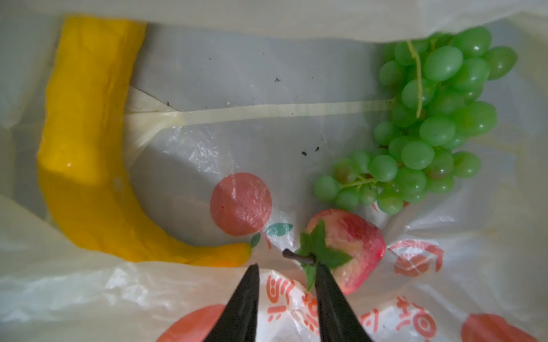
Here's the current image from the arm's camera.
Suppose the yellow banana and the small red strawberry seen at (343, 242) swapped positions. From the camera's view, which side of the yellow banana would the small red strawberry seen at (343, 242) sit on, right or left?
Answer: Left.
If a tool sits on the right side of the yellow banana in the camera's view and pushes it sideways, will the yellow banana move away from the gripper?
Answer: Yes.
